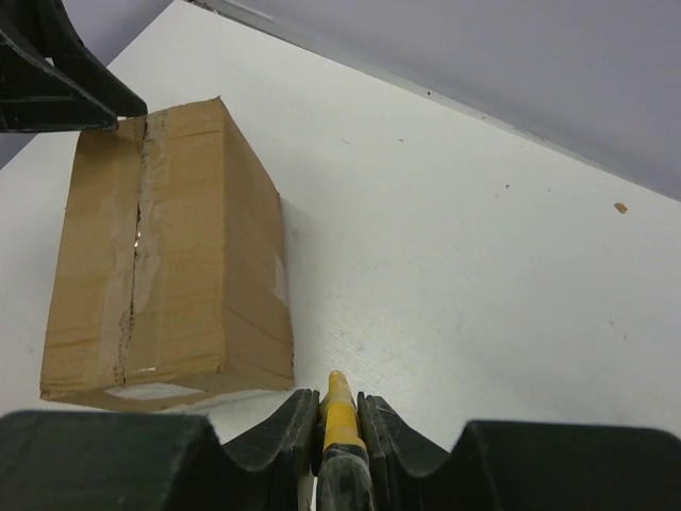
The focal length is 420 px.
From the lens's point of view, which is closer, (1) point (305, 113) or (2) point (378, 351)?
(2) point (378, 351)

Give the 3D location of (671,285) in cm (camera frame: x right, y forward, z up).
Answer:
(32.7, 40.6, -3.1)

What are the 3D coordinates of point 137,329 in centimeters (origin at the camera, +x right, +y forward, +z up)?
(-14.1, 29.2, -5.3)

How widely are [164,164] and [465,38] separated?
15.08 inches

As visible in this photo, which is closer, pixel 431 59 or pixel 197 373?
pixel 197 373

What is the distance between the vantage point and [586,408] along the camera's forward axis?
0.38m

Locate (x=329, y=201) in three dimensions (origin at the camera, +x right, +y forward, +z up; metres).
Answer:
(-0.011, 0.515, 0.064)

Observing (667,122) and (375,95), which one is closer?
(667,122)

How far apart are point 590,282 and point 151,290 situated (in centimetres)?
40.9

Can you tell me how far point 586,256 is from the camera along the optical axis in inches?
17.01

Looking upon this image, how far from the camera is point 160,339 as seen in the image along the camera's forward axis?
0.29m

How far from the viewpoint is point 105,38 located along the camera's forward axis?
0.70 m

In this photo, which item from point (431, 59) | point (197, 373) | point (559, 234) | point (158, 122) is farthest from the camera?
point (431, 59)

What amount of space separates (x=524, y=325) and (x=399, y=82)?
35.4 cm

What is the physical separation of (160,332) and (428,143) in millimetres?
382

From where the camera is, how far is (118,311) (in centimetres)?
30.1

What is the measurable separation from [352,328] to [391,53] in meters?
0.39

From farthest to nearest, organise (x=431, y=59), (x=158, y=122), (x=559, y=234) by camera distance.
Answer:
1. (x=431, y=59)
2. (x=559, y=234)
3. (x=158, y=122)

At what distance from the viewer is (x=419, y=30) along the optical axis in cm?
53.3

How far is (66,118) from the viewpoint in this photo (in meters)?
0.33

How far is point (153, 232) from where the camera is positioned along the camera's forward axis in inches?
12.62

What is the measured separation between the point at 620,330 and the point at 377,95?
0.40 m

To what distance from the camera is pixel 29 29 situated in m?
0.35
